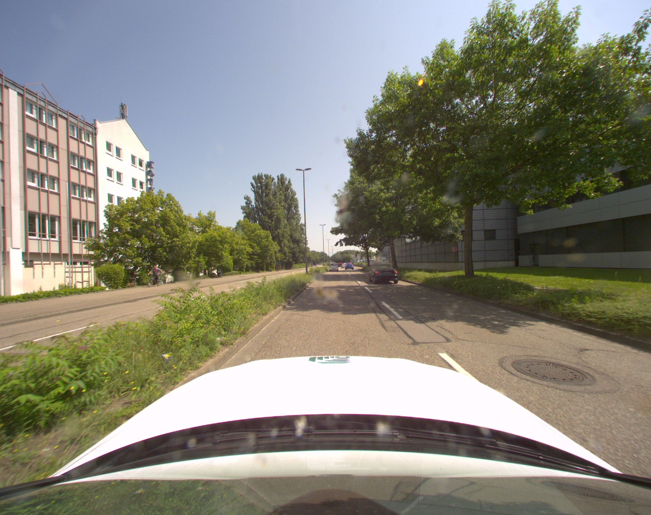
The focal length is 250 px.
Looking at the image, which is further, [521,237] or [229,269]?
[229,269]

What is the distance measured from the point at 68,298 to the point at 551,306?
863 inches

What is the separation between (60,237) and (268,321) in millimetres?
28384

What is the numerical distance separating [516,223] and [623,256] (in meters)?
10.9

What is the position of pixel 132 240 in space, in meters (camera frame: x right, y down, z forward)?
(-16.60, -1.43, 21.80)

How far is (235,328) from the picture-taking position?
16.7 ft

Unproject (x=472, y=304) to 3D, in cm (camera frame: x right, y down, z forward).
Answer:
(531, 170, 917)

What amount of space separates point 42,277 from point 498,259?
43.5 metres

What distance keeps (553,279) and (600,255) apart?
8.09m

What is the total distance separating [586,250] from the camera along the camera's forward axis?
769 inches

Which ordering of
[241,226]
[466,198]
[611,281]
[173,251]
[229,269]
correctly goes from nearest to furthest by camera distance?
[466,198] < [611,281] < [173,251] < [229,269] < [241,226]

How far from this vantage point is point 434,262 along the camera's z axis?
33999 mm

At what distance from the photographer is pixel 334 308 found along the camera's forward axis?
29.1 ft

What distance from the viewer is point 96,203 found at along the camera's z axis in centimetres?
2697

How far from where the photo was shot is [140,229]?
2250 cm

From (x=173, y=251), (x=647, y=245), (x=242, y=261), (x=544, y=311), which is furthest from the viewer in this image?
(x=242, y=261)

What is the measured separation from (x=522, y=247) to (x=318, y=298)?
82.9 feet

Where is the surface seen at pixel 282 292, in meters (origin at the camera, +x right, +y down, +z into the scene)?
(-1.68, 1.33, 9.75)

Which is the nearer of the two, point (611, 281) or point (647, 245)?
point (611, 281)

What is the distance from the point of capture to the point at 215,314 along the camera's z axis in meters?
5.05

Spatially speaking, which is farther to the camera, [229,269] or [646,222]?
[229,269]

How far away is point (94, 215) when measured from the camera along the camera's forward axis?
26620 millimetres

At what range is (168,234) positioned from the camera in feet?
75.6
